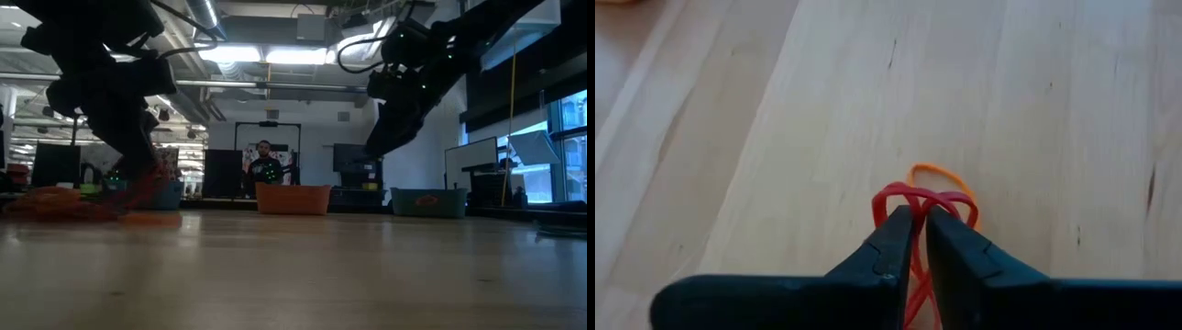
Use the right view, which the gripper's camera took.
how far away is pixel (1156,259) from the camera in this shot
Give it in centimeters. 15.1 cm.
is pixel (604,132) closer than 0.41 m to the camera Yes.
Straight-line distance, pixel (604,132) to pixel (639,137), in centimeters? 2.3 cm.
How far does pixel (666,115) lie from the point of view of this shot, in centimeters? 18.3 cm.
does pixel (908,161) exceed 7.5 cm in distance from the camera Yes.
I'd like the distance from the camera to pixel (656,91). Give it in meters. 0.188 m.
